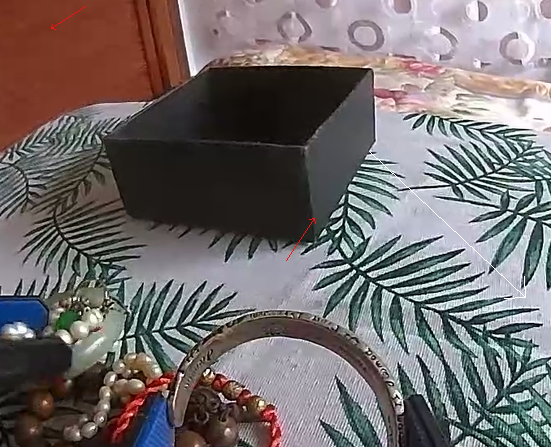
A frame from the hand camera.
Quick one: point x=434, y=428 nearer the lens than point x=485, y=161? yep
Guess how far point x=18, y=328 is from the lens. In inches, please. 7.3 inches
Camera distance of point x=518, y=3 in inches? 67.7 inches
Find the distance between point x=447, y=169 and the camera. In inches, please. 12.3 inches
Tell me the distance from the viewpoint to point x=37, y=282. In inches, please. 10.6 inches
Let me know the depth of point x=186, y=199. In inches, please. 11.0 inches
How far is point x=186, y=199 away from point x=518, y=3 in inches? 78.0 inches
